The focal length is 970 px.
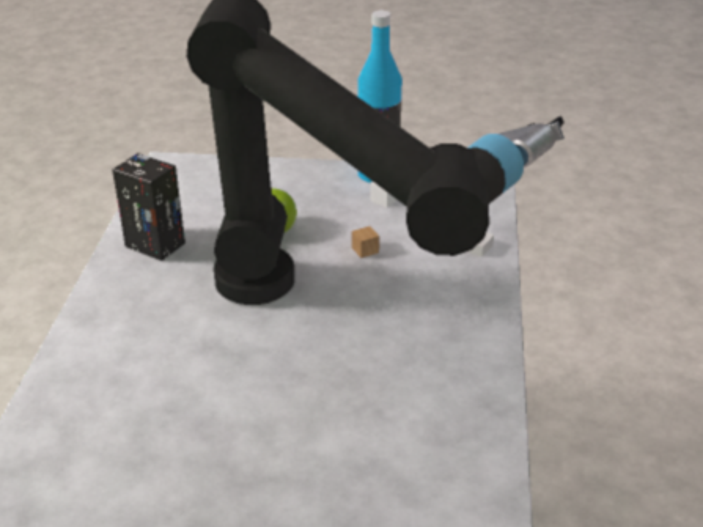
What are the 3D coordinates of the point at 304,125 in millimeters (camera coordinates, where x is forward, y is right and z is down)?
(1220, -59, -173)

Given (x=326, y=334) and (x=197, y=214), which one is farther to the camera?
(x=197, y=214)

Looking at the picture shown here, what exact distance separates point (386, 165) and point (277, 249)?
12.13 inches

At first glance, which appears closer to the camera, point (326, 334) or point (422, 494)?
point (422, 494)

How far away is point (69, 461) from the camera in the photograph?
1.202 m

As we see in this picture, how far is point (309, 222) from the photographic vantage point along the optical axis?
1.654m

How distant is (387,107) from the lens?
5.489 ft

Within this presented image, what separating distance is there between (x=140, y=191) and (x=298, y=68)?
403mm

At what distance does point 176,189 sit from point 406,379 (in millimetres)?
493

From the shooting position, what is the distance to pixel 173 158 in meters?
1.841

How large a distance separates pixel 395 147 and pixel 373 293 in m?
0.374

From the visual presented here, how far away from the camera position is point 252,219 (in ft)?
4.608

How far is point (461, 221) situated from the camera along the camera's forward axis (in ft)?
3.706

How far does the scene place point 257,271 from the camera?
1.436m

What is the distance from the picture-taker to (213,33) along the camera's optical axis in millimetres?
1227

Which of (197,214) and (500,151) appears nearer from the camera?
(500,151)

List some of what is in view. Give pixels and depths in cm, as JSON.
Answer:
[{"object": "block", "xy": [365, 241], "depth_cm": 155.2}, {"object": "box", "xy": [150, 206], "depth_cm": 150.4}]

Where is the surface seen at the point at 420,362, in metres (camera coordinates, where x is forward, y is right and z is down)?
(1.360, 0.096, 0.138)
